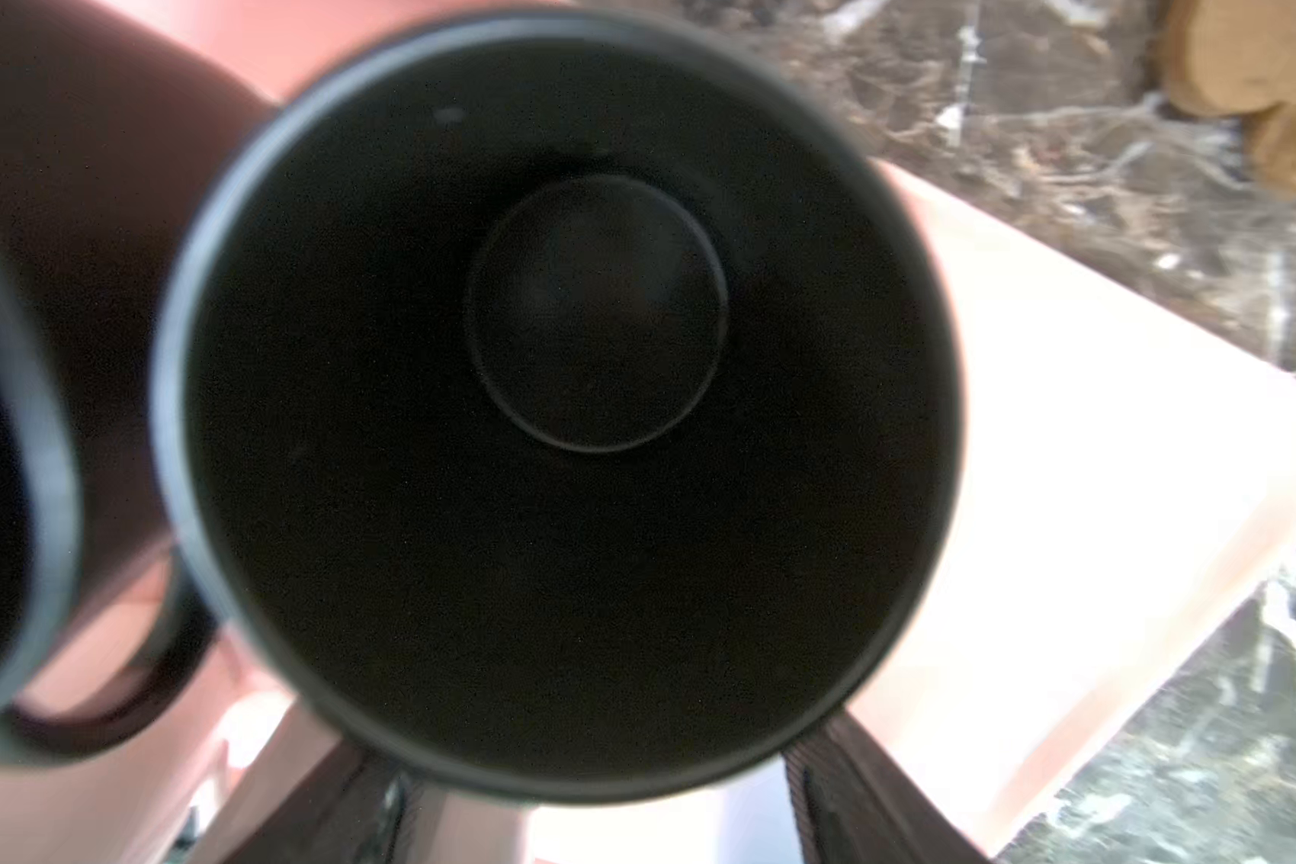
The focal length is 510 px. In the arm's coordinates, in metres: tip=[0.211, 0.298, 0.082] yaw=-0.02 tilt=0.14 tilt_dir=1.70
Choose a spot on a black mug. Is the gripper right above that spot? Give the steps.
Black mug: at (52, 271)
Spot straight below the gripper: (606, 509)
Gap right in the image: about -0.047 m
Gap up in the image: about 0.075 m
Image right, in the arm's axes = (cos(yaw), sin(yaw)) = (cos(-0.02), sin(-0.02)) = (1.000, -0.020)
Image up, in the arm's axes = (-sin(yaw), cos(yaw)) = (0.020, 1.000)
Move = gap right * image right + gap up * image up = -0.047 * (1.000, -0.020) + 0.075 * (0.020, 1.000) = (-0.045, 0.076) m
Goal = tip + move = (0.211, 0.298) + (-0.045, 0.076) = (0.166, 0.374) m
Distance to move = sqrt((-0.045)^2 + 0.076^2) = 0.088 m
Lined up (within 0.02 m)? 0.088 >= 0.02, so no
